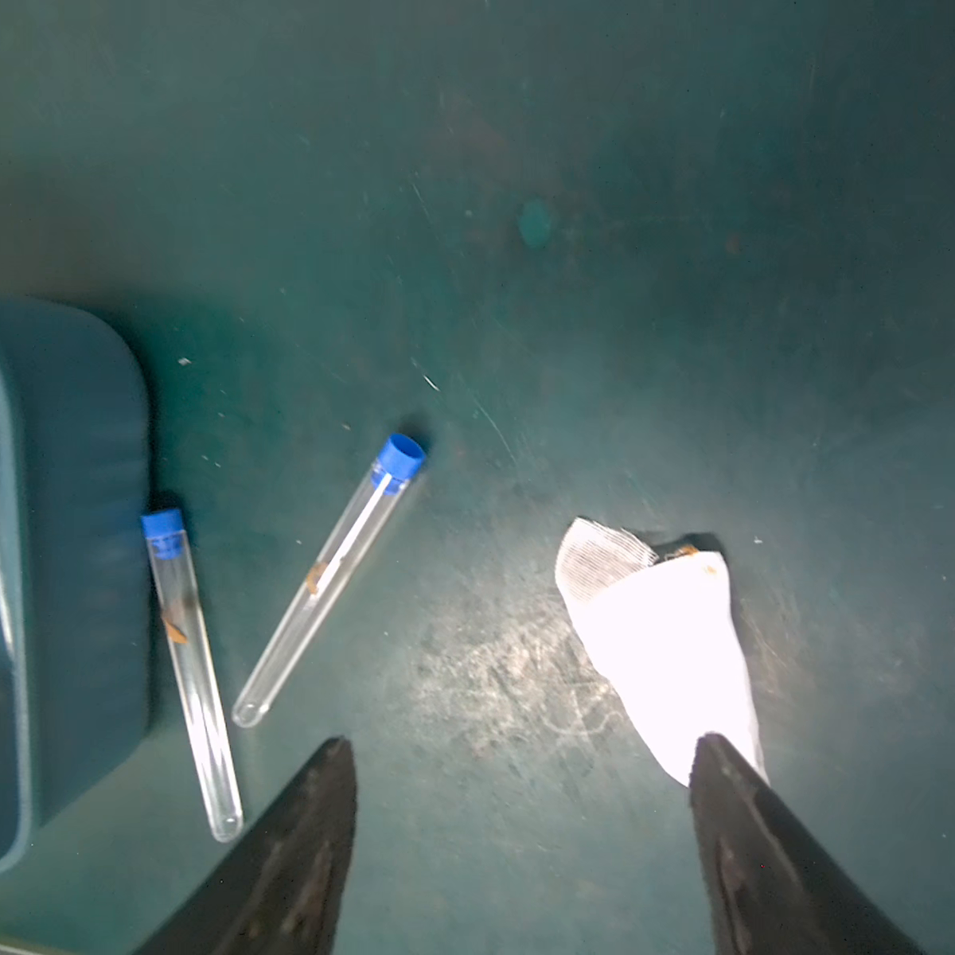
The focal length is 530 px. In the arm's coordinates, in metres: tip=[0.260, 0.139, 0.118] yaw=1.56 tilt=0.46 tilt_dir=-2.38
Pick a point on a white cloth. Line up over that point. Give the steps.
White cloth: pixel (649, 611)
Going straight down, the gripper lands at: (622, 580)
Error right in the picture ≈ 0.010 m
Error up in the picture ≈ -0.008 m
Picture right, in the arm's axes = (cos(yaw), sin(yaw)) = (cos(1.56), sin(1.56)) = (0.011, 1.000)
Picture up, in the arm's axes = (-sin(yaw), cos(yaw)) = (-1.000, 0.011)
Move = error right · picture right + error up · picture up = 0.010 · (0.011, 1.000) + (-0.008) · (-1.000, 0.011) = (0.008, 0.010) m
New position = tip + move = (0.260, 0.139) + (0.008, 0.010) = (0.268, 0.149) m
Distance to move = √(0.008² + 0.010²) = 0.013 m
Lined up already (within 0.02 m)? 0.013 < 0.02, so yes
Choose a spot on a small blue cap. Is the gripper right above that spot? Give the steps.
Small blue cap: pixel (399, 459)
Going straight down, the gripper lands at: (622, 580)
Error right in the picture ≈ -0.086 m
Error up in the picture ≈ 0.037 m
Picture right, in the arm's axes = (cos(yaw), sin(yaw)) = (cos(1.56), sin(1.56)) = (0.011, 1.000)
Picture up, in the arm's axes = (-sin(yaw), cos(yaw)) = (-1.000, 0.011)
Move = error right · picture right + error up · picture up = -0.086 · (0.011, 1.000) + 0.037 · (-1.000, 0.011) = (-0.038, -0.086) m
New position = tip + move = (0.260, 0.139) + (-0.038, -0.086) = (0.222, 0.053) m
Distance to move = √((-0.038)² + (-0.086)²) = 0.094 m
Lined up (within 0.02 m)? 0.094 ≥ 0.02, so no
